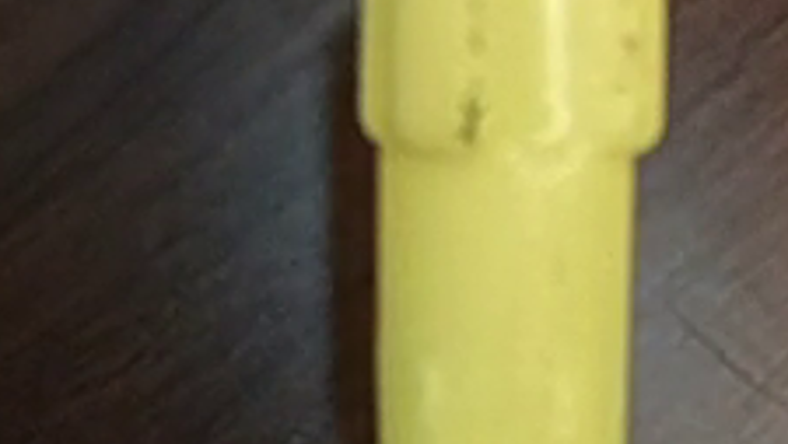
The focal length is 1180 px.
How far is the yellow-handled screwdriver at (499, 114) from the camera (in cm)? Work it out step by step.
True size ≈ 1.7 cm
Edge pixels: (361, 114), (659, 116)
Size in the image = √((659 − 361)² + (116 − 114)²) = 298 px
Depth = focal length × true size / size in the image = 1180 × 1.7 / 298 = 6.7 cm
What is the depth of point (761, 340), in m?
0.132
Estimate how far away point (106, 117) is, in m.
0.136
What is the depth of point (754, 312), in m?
0.133
